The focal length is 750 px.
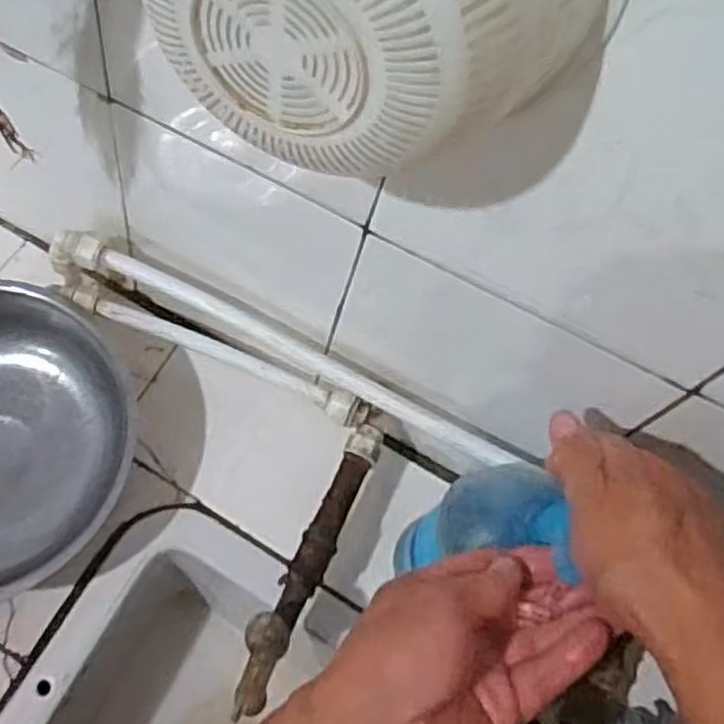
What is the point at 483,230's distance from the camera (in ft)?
1.44

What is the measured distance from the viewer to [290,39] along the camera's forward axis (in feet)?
0.87

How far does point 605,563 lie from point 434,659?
9.9cm

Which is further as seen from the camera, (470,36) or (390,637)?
(390,637)

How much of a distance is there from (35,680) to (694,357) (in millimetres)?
534

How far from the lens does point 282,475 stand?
70.4cm

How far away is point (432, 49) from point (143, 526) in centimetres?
54.1

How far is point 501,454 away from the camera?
23.96 inches

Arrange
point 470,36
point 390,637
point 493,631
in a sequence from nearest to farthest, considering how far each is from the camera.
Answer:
point 470,36
point 390,637
point 493,631

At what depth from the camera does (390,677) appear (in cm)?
37.6

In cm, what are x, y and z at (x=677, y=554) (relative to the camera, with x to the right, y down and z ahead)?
(14.2, 8.5, 40.5)

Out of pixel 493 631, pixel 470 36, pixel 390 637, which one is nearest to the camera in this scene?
pixel 470 36

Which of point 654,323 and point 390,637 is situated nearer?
point 390,637

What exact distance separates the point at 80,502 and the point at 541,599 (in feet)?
1.31

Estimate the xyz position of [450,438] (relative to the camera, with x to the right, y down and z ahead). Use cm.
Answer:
(6.2, 5.3, 61.7)

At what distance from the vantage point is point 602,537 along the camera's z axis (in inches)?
16.72

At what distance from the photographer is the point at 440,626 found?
391mm

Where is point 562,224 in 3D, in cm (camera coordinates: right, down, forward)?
(10.0, -7.4, 40.7)

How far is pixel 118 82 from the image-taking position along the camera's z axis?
47.3 cm

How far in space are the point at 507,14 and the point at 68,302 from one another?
20.52 inches

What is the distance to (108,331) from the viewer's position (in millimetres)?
711

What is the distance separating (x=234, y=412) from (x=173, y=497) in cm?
9.4
